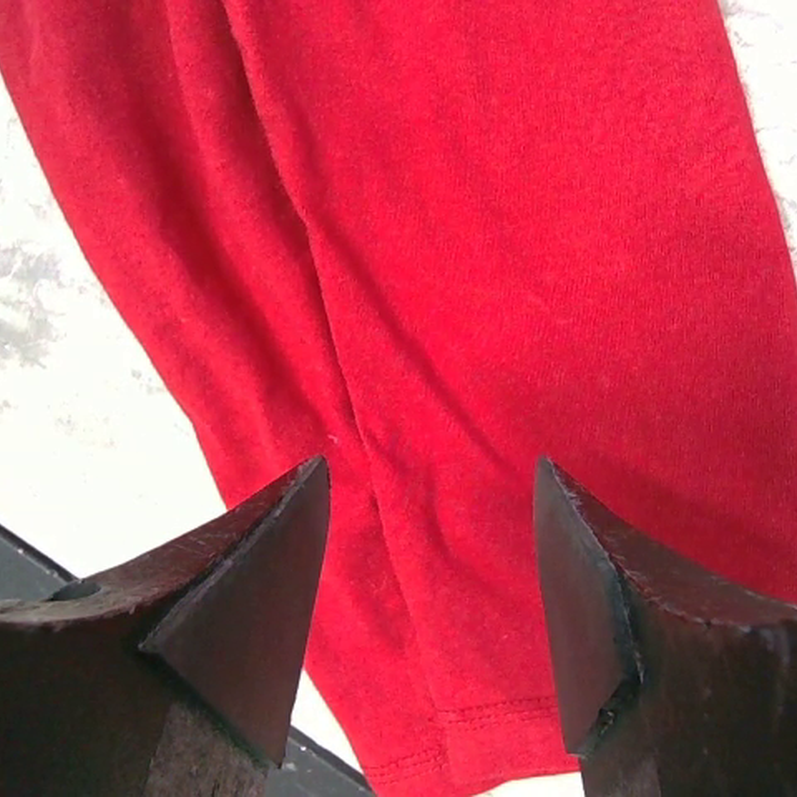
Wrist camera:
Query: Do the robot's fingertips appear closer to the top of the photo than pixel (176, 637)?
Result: yes
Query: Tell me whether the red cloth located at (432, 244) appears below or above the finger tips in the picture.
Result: above
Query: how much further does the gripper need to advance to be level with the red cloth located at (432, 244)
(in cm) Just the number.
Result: 7.9
